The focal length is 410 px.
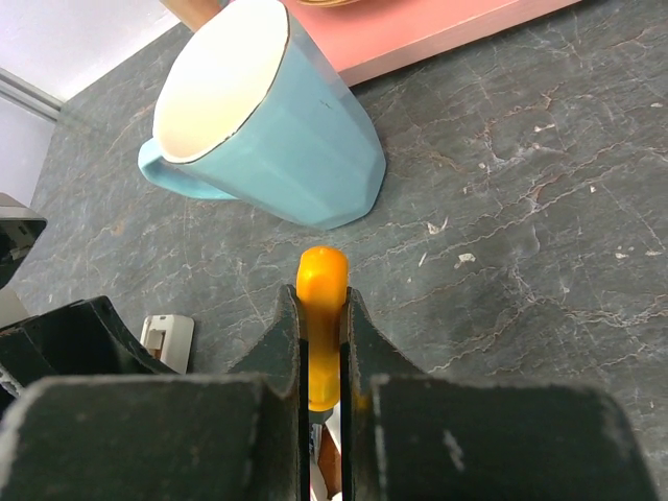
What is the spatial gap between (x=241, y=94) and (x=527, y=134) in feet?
0.481

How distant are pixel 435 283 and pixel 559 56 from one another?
0.135m

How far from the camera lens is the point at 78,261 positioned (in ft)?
1.435

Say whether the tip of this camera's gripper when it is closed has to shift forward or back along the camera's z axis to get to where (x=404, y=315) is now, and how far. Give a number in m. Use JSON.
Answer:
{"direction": "forward", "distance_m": 0.064}

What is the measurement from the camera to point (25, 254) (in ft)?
0.638

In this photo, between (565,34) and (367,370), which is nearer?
(367,370)

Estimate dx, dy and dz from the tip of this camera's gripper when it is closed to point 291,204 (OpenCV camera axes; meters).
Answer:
(-0.018, -0.041, 0.053)

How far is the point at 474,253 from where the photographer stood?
0.666ft

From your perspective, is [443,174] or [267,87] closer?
[267,87]

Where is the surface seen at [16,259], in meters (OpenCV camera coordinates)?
(-0.150, 0.004, 0.191)

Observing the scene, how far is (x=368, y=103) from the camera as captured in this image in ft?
0.899

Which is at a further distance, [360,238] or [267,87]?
[360,238]

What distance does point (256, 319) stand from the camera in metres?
0.269

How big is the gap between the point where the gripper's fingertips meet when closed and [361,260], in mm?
92

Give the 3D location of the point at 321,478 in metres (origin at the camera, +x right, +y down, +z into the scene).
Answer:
(-0.005, 0.109, 0.193)

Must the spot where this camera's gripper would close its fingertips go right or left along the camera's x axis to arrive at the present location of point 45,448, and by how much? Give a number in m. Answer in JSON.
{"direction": "left", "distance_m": 0.020}

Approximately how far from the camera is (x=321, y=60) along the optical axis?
17.7cm

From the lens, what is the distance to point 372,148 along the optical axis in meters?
0.213

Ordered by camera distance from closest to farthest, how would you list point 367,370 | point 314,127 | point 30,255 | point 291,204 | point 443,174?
point 367,370 → point 314,127 → point 291,204 → point 443,174 → point 30,255

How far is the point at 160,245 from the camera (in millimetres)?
359

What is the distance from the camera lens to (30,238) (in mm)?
192

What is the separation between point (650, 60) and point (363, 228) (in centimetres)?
15.9

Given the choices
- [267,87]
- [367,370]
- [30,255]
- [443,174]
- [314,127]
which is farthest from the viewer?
[30,255]

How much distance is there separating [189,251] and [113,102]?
31.9 centimetres

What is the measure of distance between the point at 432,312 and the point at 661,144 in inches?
4.84

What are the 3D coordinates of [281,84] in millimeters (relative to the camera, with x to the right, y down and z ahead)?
(-19, -63, 153)

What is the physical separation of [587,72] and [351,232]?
147mm
